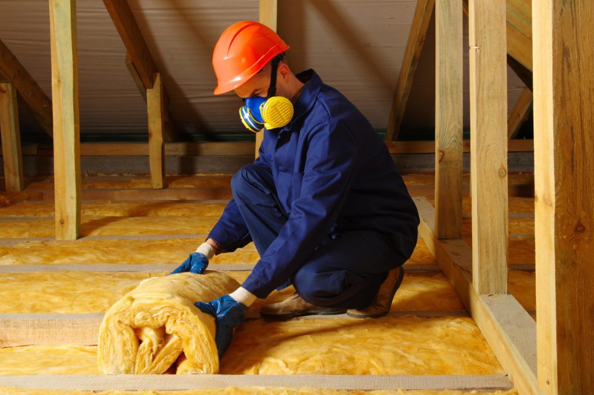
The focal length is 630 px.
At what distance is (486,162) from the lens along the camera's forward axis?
206 cm

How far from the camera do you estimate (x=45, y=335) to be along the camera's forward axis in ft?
7.40

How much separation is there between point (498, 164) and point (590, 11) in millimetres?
854

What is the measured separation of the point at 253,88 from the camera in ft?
6.95

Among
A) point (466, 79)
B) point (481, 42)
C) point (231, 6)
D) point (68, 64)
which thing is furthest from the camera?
point (466, 79)

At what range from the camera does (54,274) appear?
2.79 meters

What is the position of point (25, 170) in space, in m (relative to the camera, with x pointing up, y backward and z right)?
(0.26, -5.94, -2.57)

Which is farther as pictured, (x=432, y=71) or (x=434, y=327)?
(x=432, y=71)

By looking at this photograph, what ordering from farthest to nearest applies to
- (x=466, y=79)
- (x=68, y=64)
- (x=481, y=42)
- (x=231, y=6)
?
(x=466, y=79) > (x=231, y=6) > (x=68, y=64) > (x=481, y=42)

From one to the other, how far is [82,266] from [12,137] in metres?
2.69

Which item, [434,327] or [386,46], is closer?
[434,327]

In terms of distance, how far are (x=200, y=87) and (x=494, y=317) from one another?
380cm

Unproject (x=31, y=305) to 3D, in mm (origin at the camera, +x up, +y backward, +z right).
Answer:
(-416, -2411, -1018)

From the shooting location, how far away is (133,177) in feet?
19.1

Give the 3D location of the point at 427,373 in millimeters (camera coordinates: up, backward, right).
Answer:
(-528, -1883, 391)

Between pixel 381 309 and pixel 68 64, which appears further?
pixel 68 64

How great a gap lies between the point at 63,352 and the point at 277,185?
3.15ft

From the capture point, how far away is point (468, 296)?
234cm

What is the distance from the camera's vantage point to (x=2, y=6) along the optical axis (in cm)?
435

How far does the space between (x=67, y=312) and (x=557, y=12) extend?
1948 mm

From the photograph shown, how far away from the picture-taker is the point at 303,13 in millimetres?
4347

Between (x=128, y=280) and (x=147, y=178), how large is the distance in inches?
123

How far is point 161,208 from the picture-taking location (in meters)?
4.42
